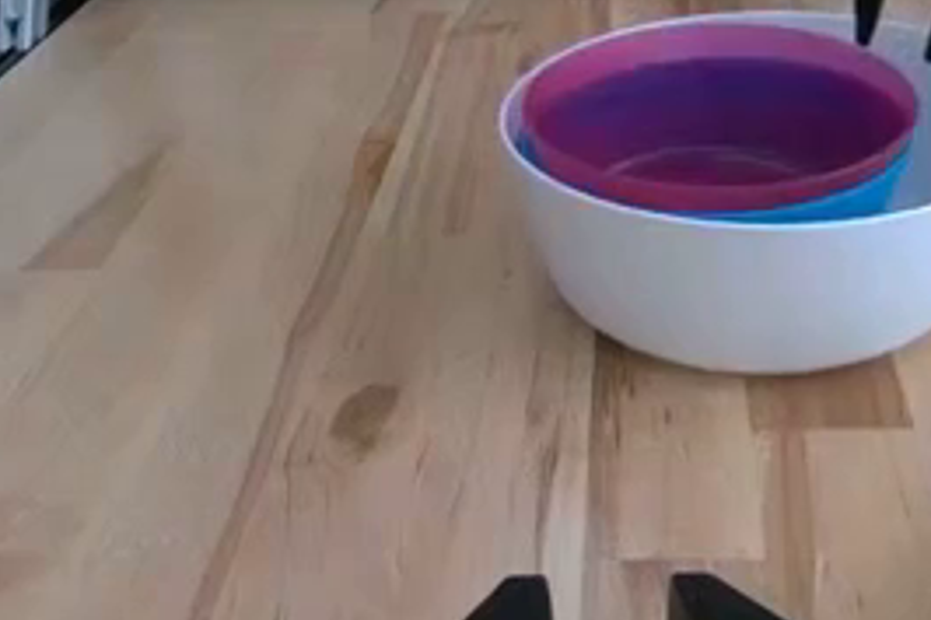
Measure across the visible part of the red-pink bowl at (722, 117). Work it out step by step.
Actual span ≈ 12.1 cm
Edges: (523, 119), (915, 119)
Span in pixels = 915 - 523 = 392 px
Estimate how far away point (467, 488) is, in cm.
30.9
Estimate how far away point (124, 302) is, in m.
0.405
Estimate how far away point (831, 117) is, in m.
0.378
